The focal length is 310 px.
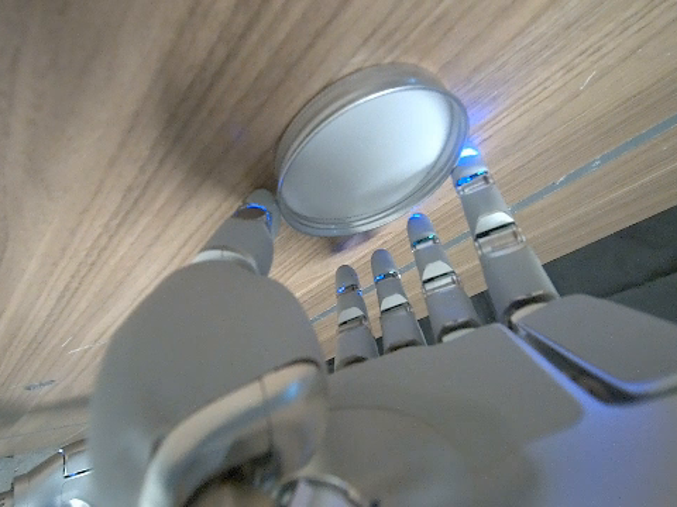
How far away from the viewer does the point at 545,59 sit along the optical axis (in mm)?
130

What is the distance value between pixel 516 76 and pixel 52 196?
18.0cm

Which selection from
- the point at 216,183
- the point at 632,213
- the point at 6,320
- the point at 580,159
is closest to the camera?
the point at 216,183

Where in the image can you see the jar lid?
[370,147]

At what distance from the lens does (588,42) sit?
0.13m

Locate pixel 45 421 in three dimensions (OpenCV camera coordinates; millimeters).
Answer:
(-391, 207, 386)

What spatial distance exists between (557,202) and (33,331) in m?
0.39

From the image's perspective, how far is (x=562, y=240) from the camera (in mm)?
377

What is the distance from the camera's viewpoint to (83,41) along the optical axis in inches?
2.94

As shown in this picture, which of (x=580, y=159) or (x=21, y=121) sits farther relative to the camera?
(x=580, y=159)

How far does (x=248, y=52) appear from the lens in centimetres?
9.0

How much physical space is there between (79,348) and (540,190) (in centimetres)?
35.9

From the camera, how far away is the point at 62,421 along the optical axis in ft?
1.36

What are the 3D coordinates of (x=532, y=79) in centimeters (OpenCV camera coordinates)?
(7.9, -6.5, 13.6)

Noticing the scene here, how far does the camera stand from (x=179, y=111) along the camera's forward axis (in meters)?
0.10

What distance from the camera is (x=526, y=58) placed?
0.413 feet

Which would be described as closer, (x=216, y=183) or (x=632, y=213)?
(x=216, y=183)

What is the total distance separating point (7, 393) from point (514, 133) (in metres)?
0.43
